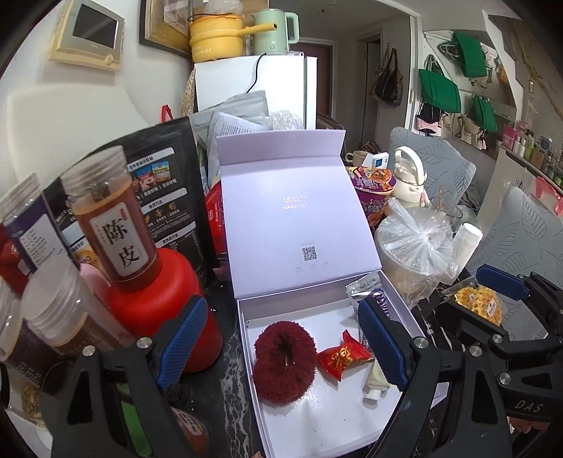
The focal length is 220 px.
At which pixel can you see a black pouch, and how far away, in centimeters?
(169, 183), 23.2 centimeters

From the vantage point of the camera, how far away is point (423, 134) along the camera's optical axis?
1459 mm

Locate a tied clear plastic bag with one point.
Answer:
(419, 243)

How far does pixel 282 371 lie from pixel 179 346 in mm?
172

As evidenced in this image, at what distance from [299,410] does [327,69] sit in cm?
409.8

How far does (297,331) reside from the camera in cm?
24.4

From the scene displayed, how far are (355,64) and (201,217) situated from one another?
3.328m

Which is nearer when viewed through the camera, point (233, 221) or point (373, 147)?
point (233, 221)

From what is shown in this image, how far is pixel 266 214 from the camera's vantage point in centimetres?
31.8

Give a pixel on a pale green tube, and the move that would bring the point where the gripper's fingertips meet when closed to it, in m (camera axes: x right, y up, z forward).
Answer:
(377, 382), offset (0.114, -0.135, 0.064)

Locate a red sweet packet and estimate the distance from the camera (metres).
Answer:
(341, 358), 0.225 metres

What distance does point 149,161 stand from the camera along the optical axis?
0.680ft

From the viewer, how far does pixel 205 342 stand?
0.731 feet

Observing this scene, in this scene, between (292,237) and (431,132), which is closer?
(292,237)

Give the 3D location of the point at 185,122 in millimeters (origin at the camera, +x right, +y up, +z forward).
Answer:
(-116, 142, 220)

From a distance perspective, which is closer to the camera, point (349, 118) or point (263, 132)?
point (263, 132)

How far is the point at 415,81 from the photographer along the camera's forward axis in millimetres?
1179

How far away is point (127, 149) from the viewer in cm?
18.3

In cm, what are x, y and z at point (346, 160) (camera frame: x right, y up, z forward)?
(25.0, 29.5, 75.5)

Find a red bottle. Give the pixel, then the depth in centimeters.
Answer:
(165,310), 16.3 centimeters

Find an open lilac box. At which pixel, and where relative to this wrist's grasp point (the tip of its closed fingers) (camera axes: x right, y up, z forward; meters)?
(317,423), offset (0.044, -0.186, 0.055)

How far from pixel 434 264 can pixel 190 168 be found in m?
0.368

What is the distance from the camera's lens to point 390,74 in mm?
1439
